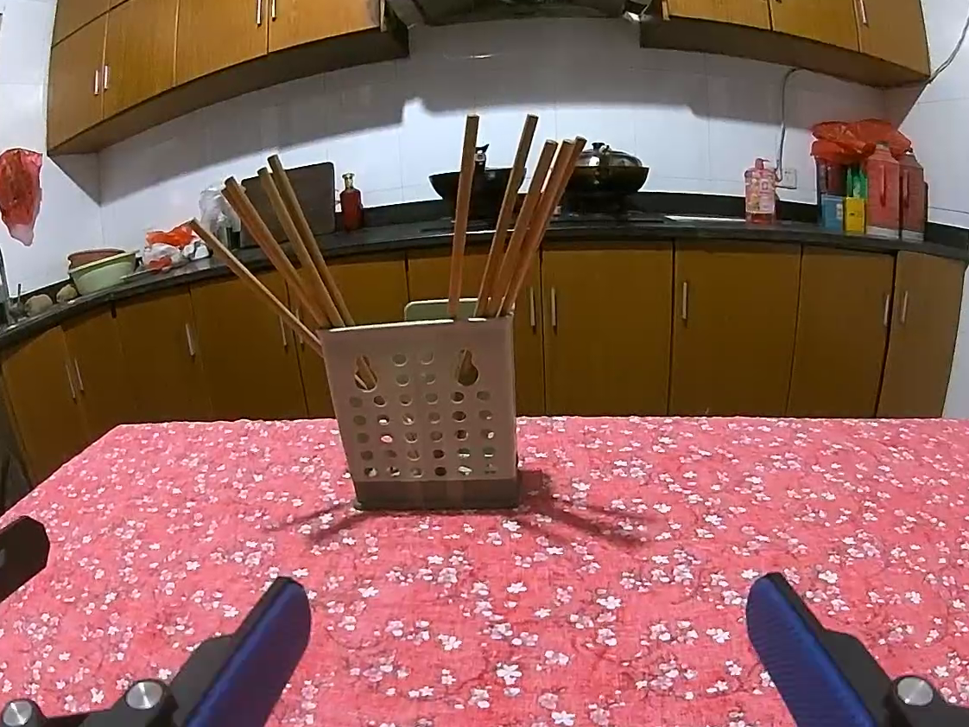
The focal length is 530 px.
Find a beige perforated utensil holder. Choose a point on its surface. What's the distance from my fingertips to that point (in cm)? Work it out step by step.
Where the fingertips would meet: at (534, 581), depth ≈ 12.9 cm
Beige perforated utensil holder: at (433, 435), depth ≈ 36.8 cm
Ahead = object depth - fingertip depth = 36.8 - 12.9 = 23.9 cm
Right of the fingertips ≈ -6.8 cm
Down from the fingertips ≈ -3.6 cm
Straight-line distance = √(ahead² + right² + down²) = √(23.9² + (-6.8)² + (-3.6)²) = 25.1 cm
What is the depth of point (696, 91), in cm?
165.1
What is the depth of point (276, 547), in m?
0.345
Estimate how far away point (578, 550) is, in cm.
34.0
